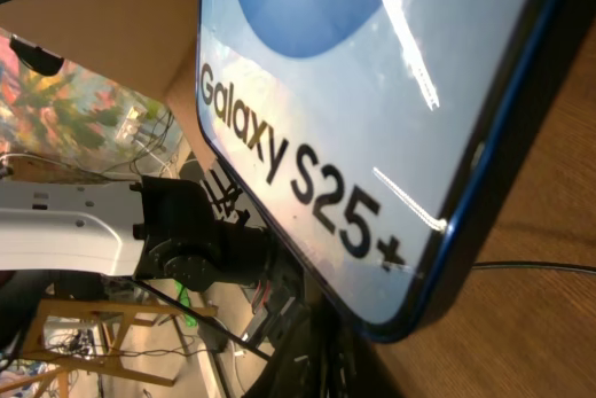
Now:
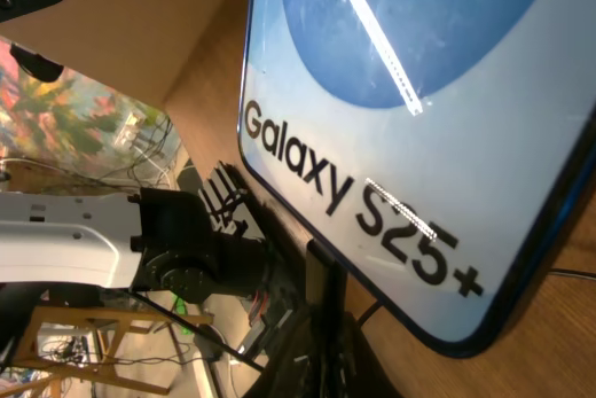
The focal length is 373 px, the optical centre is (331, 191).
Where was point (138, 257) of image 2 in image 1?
[140, 245]
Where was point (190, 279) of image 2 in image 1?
[193, 266]
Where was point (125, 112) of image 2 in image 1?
[126, 106]
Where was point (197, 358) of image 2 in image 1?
[202, 350]
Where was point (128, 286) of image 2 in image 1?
[132, 274]
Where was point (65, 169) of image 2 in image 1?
[68, 163]
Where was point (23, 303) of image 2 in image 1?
[29, 296]
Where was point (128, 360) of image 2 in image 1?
[134, 352]
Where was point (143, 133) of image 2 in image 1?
[145, 127]
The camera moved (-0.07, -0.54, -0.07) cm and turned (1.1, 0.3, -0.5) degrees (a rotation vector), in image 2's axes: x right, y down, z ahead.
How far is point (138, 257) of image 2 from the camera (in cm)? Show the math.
Same point in image 1: (140, 245)
Lens distortion: small
Corrected for the turn = (140, 245) rotated by (-1.1, -0.3, 0.5) degrees = (136, 251)
Parallax in y = 251 - 257 = -6 px, too small to triangulate
Estimated depth ≈ 28.8 cm
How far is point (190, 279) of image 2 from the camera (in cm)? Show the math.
Same point in image 1: (193, 266)
Lens distortion: small
Corrected for the turn = (193, 266) rotated by (-1.1, -0.3, 0.5) degrees = (190, 272)
Parallax in y = 272 - 279 = -7 px, too small to triangulate
Estimated depth ≈ 32.3 cm
